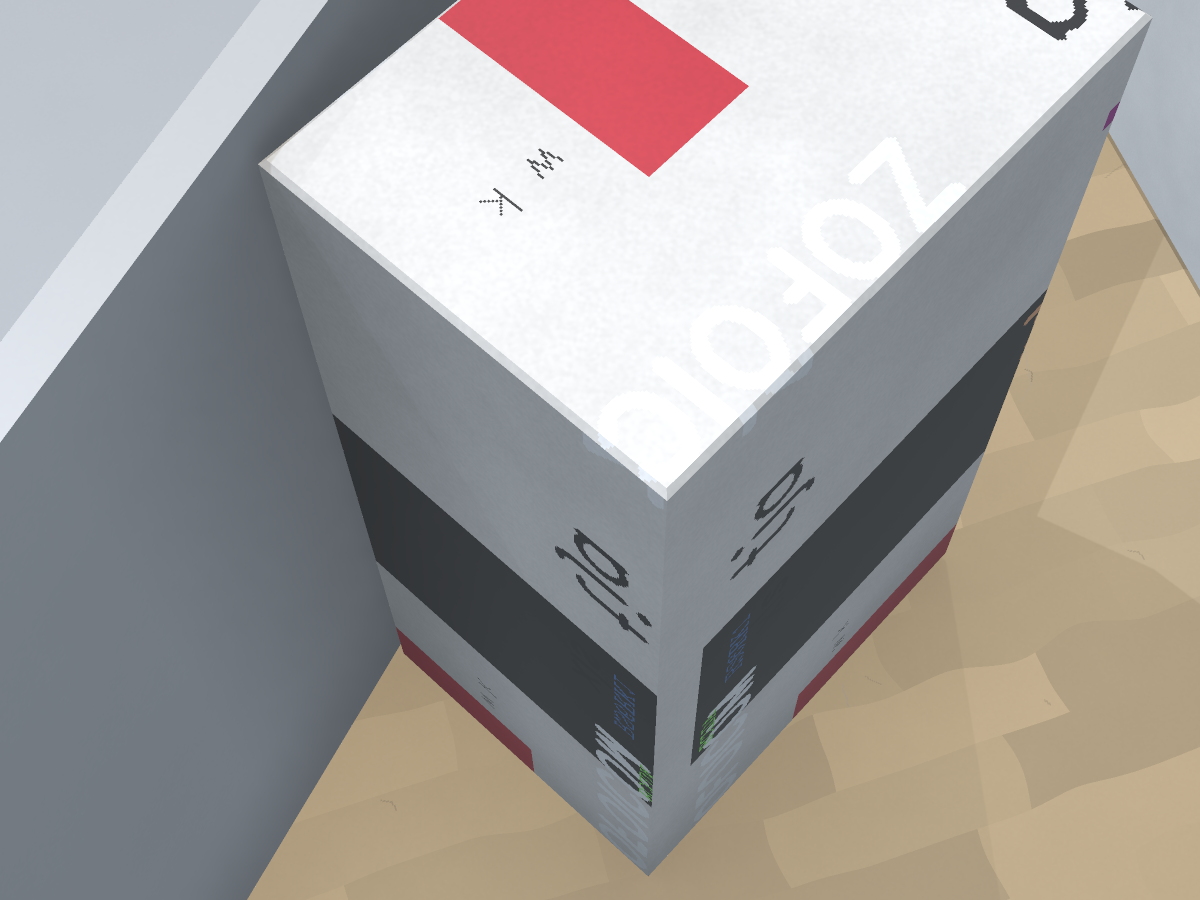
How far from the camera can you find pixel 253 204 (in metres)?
0.225

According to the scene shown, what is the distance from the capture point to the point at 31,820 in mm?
241

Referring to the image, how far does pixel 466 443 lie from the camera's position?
23.6cm

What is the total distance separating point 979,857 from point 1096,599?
5.8cm

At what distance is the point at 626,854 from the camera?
1.126 ft

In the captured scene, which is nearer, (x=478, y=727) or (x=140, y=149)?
(x=478, y=727)

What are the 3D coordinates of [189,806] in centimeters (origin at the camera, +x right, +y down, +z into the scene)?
(-6.5, 5.6, 29.4)

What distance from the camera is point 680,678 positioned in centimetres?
25.8

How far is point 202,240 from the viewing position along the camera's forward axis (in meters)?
0.217

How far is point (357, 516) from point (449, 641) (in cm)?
3.1

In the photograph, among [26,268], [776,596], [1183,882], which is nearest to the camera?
[776,596]

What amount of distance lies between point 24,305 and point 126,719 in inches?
6.59

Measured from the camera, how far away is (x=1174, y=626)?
36.5 centimetres

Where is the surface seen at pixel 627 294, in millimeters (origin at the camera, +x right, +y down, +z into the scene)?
(3, -17, 209)

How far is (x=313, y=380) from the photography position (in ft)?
0.874

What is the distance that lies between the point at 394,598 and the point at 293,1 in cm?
13.8

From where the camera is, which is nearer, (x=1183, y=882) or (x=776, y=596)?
(x=776, y=596)
